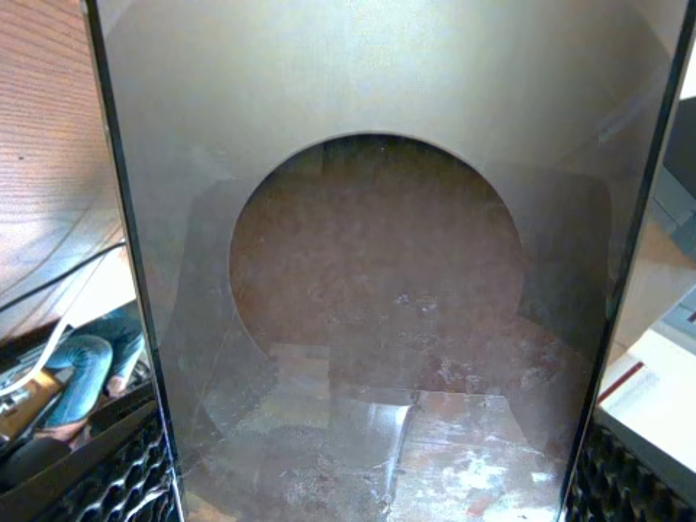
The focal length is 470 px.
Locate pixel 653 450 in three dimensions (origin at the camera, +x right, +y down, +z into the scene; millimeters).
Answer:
(48, 30, 70)

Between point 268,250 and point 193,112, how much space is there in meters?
0.022

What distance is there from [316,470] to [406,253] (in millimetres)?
49

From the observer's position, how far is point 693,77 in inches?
19.09

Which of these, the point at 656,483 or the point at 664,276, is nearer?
the point at 656,483

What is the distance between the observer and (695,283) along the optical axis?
896 mm

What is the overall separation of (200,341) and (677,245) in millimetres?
1059

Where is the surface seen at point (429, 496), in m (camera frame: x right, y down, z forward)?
(0.016, 0.047, 0.092)

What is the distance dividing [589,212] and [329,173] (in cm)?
3.8

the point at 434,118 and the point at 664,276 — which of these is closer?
the point at 434,118

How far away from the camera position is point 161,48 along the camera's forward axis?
6.2 cm

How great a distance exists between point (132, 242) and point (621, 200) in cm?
7.2

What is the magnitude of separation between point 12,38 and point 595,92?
268 mm

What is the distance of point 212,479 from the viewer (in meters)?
0.094

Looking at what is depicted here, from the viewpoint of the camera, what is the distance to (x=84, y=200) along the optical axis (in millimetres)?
423

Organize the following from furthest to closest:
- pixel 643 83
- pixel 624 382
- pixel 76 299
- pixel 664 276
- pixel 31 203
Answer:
pixel 624 382 > pixel 664 276 > pixel 76 299 > pixel 31 203 > pixel 643 83

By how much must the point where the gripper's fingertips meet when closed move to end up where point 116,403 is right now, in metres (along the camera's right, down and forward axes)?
(-0.191, 0.082, 0.293)

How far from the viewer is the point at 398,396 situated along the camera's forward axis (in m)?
0.082

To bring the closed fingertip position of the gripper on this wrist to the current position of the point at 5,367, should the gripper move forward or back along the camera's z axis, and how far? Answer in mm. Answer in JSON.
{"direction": "forward", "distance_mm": 433}

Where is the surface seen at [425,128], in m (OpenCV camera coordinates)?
(0.010, -0.018, 0.063)

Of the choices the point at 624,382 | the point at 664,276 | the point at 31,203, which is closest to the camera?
the point at 31,203

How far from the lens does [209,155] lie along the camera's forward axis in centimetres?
6.7

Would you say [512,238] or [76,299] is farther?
[76,299]

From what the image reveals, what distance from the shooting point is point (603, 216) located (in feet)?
0.217

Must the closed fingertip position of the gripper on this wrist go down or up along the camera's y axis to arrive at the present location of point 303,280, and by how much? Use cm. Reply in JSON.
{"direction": "up", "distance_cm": 3.1}

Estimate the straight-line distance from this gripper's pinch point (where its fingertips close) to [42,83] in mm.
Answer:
279

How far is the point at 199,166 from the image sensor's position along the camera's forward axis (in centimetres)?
6.8
